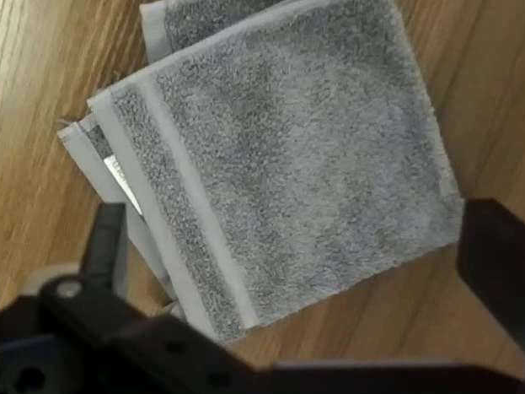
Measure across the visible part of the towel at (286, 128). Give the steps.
Physical size ≈ 17.2 cm
Edges: (136, 196), (418, 70)
Size in pixels = √((418 − 136)² + (196 − 70)²) = 309 px
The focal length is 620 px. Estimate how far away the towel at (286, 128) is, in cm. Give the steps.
Distance from the camera = focal length × physical size ÷ size in pixels = 620 × 17.2 ÷ 309 = 34.5 cm
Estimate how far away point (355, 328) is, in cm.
40.7
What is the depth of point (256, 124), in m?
0.343
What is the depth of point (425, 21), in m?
0.348
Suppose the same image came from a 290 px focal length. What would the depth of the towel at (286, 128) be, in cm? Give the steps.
Distance from the camera = focal length × physical size ÷ size in pixels = 290 × 17.2 ÷ 309 = 16.1 cm
